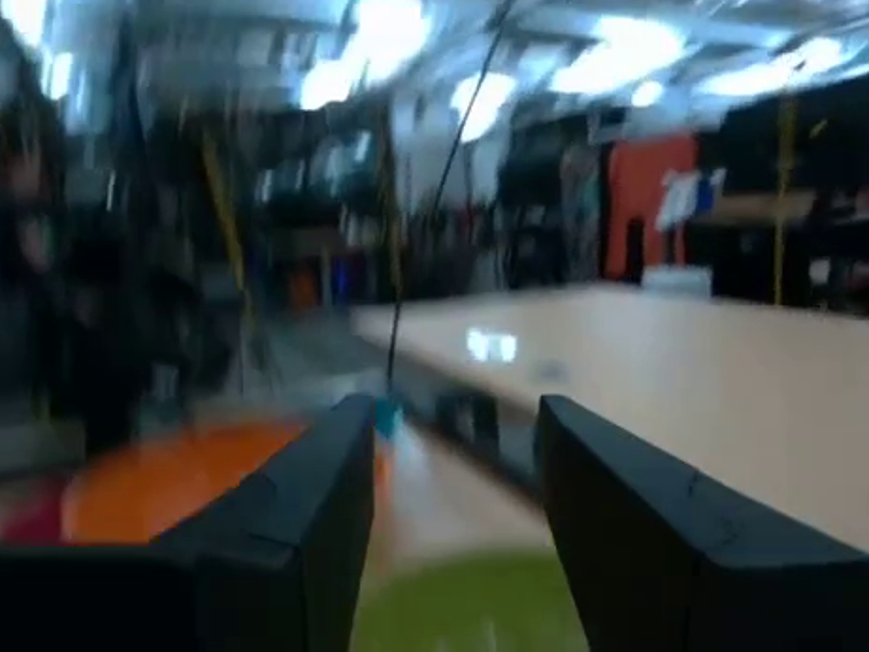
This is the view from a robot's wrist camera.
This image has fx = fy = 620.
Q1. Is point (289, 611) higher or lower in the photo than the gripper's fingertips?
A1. lower

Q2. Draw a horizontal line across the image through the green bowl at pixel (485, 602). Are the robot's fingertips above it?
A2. yes

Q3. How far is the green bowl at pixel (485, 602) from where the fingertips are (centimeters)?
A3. 28.2 centimeters

